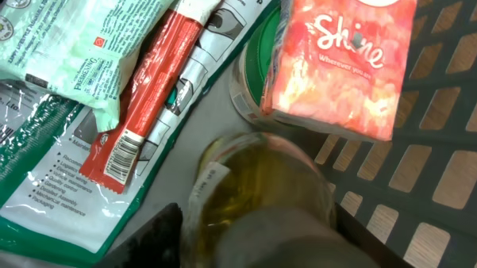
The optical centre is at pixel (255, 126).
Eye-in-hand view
<question>Using camera axes x forward, y right, z down, what displacement in inches would take the gripper's fingertips to the barcode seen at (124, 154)?</question>
<answer>[2.6, -3.2, -0.6]</answer>
<question>camera frame (x forward, y right, z down): where is the package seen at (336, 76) relative to the fingertip point, in inches?</question>
<answer>[0.1, 1.3, -2.1]</answer>
<question>Identify the green packet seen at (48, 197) and give its position relative to the camera as x, y, z in inches, using the axes x forward, y right, z down.</question>
<answer>[6.3, -5.1, 1.8]</answer>
